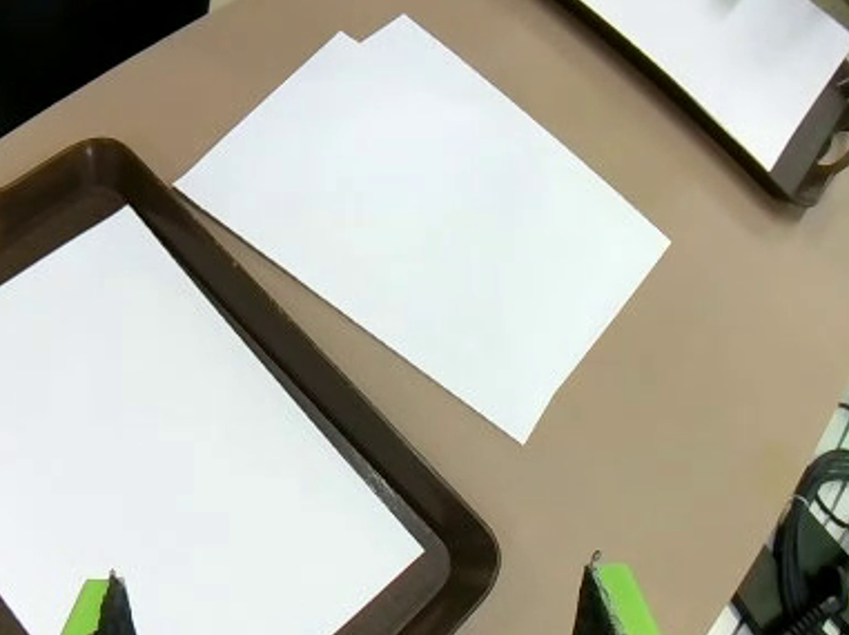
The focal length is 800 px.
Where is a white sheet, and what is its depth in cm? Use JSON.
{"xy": [388, 177], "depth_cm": 58.1}
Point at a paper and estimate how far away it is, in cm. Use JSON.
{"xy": [85, 422], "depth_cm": 46.4}
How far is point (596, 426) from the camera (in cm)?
53.8
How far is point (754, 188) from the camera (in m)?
0.664
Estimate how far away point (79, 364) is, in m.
0.476
